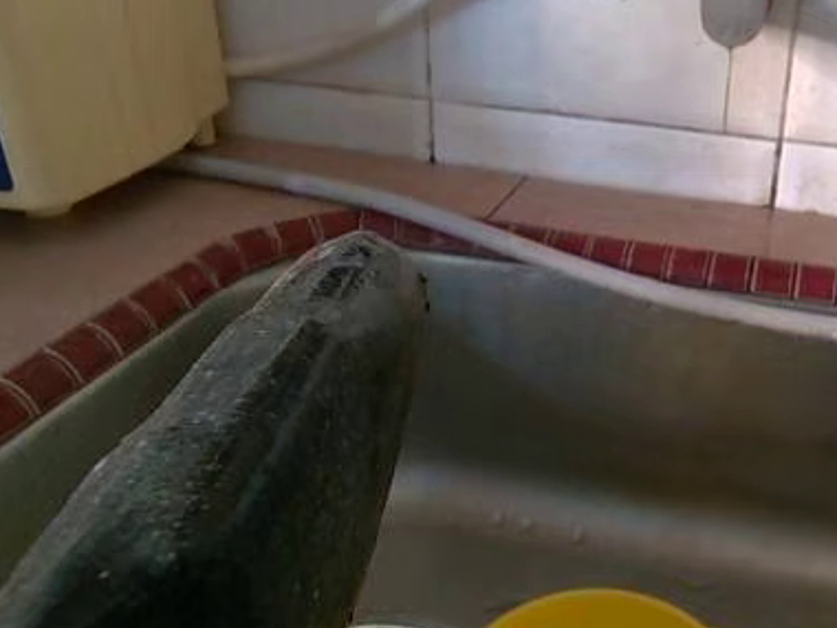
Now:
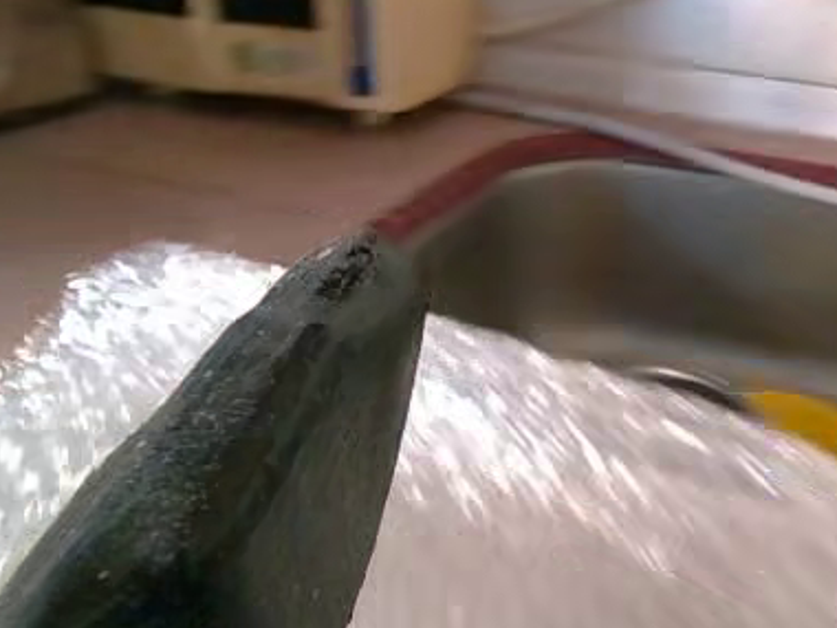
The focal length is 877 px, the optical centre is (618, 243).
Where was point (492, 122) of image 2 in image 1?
[232, 200]
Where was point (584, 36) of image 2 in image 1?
[365, 72]
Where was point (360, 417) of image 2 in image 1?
on the gripper
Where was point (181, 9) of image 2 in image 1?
out of view
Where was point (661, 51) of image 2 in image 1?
[468, 90]
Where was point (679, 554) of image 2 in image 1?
out of view
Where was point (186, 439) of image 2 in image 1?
on the gripper
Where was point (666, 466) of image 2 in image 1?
out of view
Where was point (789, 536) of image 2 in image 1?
out of view
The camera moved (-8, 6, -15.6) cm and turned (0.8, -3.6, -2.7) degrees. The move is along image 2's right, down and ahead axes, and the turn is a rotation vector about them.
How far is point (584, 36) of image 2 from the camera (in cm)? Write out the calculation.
In image 1: (365, 72)
Lens distortion: small
Corrected for the turn = (365, 72) rotated by (-0.8, 3.6, 2.7) degrees = (432, 77)
Disparity in x = 432 - 584 = -152 px
Pixels from centre = 432 - 618 = -186 px
Depth = (focal length * move right - pixels from centre * move ahead) / disparity = (877 * (-8) - (-186) * (-15.6)) / (-152) = (-7016 - 2901.6) / (-152) = -9917.6 / (-152) = 65.2 cm
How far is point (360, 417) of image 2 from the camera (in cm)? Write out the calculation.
In image 1: it moves with the camera, so can't triangulate
Depth: about 7.7 cm
